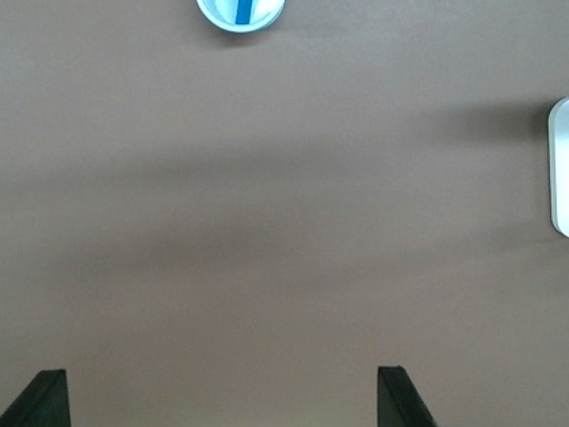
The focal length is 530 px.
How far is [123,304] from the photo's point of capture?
0.681 metres

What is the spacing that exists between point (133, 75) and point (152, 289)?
271 mm

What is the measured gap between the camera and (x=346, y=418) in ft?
2.371

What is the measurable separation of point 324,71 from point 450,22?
0.150m

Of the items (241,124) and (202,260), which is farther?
(202,260)

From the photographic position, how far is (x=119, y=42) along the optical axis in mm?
593

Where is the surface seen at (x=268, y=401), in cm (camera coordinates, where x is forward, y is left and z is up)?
(71.8, 2.2, -25.2)

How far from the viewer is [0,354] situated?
0.703 m

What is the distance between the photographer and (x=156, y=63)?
23.58 inches

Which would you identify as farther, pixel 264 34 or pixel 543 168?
pixel 543 168

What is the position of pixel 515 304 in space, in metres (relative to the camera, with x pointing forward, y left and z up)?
(0.676, -0.288, -0.113)

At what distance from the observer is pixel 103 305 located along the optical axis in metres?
0.682

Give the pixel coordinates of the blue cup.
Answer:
(218, 2)

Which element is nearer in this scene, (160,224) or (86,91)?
(86,91)

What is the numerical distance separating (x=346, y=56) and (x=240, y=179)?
190 mm

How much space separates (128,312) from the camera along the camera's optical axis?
0.684 meters

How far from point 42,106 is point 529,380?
2.314ft

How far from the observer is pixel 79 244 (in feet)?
2.164
